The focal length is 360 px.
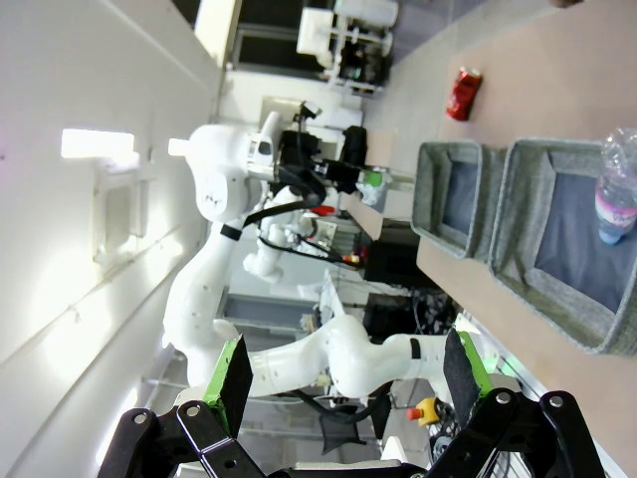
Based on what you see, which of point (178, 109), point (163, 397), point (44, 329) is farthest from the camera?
point (178, 109)

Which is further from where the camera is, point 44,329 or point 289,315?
point 289,315

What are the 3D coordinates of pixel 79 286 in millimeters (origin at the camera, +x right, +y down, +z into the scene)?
(-1612, 246, 2119)

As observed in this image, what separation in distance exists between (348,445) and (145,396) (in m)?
2.101

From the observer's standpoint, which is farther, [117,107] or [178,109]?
[178,109]

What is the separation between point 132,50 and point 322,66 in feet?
10.189

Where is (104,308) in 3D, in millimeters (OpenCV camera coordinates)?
(-1644, 450, 2484)

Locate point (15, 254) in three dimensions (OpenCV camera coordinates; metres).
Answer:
(-1.569, 0.023, 1.444)

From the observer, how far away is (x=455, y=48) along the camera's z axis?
8.386 ft

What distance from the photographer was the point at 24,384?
4.808ft

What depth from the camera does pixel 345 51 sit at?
4412 mm

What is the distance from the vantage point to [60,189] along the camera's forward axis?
5.961ft

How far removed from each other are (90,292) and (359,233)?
192.7 centimetres

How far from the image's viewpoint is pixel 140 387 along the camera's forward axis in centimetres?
323.1

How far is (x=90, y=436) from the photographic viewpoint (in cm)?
218.1

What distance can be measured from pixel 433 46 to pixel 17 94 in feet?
11.008

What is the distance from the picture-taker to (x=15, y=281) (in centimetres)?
144.8

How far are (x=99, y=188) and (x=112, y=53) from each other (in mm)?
1012

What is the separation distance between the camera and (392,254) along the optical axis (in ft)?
6.489

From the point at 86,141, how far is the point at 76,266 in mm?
832

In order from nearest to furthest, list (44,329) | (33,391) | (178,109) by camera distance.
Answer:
(33,391), (44,329), (178,109)

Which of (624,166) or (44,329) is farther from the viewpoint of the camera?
(44,329)

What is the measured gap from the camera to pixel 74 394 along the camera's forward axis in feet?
6.651
